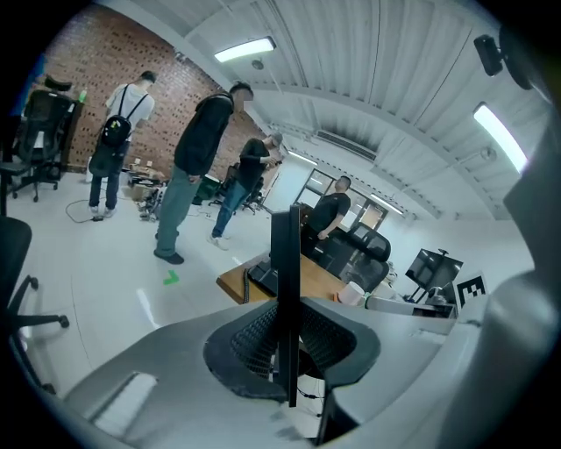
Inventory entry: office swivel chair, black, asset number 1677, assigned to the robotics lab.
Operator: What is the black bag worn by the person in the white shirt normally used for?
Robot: Carrying personal belongings
Operator: What's the range from the camera to the spot @ x=264, y=277? Roughly is fine. Don't use digits.
Robot: forty centimetres
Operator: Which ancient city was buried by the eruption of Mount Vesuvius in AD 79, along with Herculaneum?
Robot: Pompeii was buried by the eruption along with Herculaneum.
Operator: what is distance of the spot at pixel x=373, y=183 to the camera
Roughly is fine. Don't use digits.
Robot: three hundred fifty-six centimetres
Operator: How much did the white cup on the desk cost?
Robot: Can't tell from the photo
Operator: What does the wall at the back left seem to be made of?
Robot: Brick
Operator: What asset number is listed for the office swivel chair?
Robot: The asset number listed is 1677.
